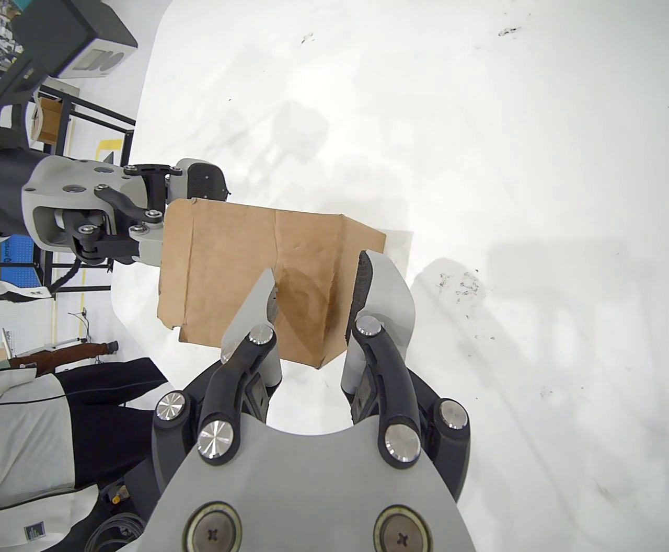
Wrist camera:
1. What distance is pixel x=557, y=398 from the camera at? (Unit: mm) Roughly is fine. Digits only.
130
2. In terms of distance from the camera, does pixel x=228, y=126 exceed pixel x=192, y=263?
Yes
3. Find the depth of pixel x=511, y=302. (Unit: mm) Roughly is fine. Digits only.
144
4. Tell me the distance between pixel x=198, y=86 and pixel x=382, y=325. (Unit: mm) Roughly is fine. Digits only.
417
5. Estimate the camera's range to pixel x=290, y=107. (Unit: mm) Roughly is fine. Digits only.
243
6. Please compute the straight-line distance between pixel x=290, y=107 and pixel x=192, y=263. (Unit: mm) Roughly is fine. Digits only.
194
